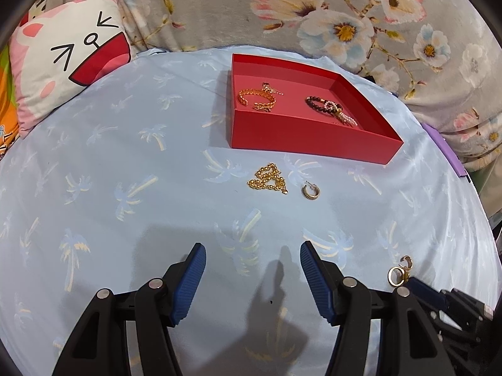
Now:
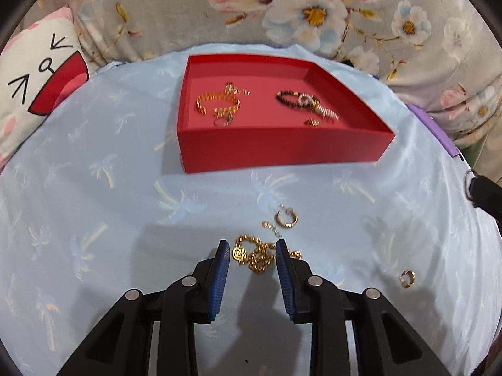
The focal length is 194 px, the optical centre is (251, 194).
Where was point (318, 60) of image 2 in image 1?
[343, 73]
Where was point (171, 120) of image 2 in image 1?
[216, 106]
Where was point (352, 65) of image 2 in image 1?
[374, 81]
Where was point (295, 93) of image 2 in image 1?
[321, 100]
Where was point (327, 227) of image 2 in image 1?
[342, 204]
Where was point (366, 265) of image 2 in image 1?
[371, 240]
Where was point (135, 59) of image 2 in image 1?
[175, 50]
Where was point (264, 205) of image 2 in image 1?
[294, 180]
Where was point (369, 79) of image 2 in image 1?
[388, 95]
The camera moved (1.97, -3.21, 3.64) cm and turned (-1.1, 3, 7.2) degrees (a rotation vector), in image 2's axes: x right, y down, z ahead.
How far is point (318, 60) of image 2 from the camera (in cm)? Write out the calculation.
Same point in image 1: (343, 73)
Lens distortion: too large to triangulate
Estimated depth ≈ 37.7 cm
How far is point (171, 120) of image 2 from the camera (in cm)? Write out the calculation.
Same point in image 1: (216, 106)
Lens distortion: too large to triangulate
Estimated depth ≈ 21.4 cm
